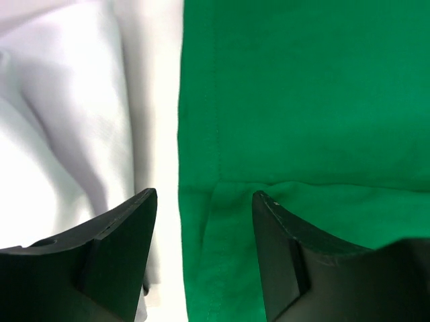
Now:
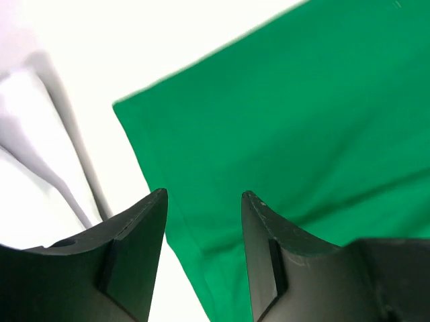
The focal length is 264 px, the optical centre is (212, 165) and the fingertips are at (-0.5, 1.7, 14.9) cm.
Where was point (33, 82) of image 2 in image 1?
[99, 21]
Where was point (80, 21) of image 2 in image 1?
out of view
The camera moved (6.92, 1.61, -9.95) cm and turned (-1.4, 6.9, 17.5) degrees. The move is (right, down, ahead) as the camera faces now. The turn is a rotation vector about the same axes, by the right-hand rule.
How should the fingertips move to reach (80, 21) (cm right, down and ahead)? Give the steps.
Match in image 1: out of view, so can't triangulate
Depth by eye ≈ 25.9 cm
Right of the camera ≈ -13.1 cm
Down from the camera ≈ -14.4 cm
Offset = (right, down, depth) − fingertips = (-13.1, -14.4, 25.9) − (-0.5, 1.7, 14.9) = (-12.6, -16.1, 11.0) cm
Between the fingers? no
